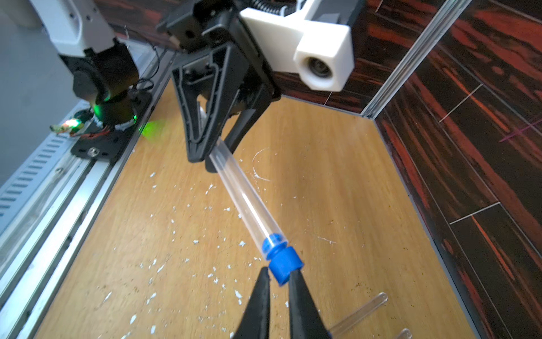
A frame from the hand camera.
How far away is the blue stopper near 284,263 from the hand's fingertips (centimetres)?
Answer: Distance is 0.8 centimetres.
